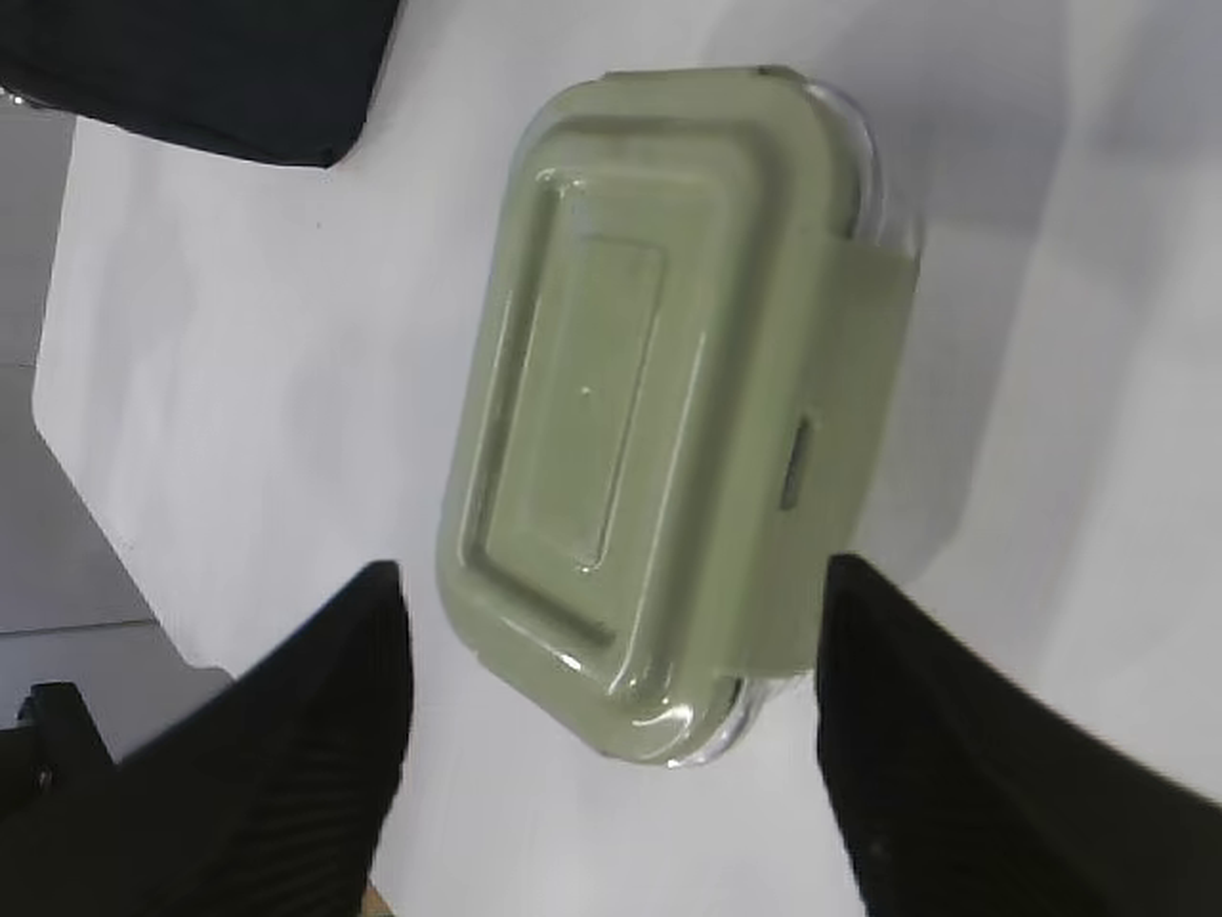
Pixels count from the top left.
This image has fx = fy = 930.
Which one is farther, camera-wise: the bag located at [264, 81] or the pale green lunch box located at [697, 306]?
bag
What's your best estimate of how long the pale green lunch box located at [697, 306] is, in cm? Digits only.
14.2
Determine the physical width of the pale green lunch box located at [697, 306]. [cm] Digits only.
10.1
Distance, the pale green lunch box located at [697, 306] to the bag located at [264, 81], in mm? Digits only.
281
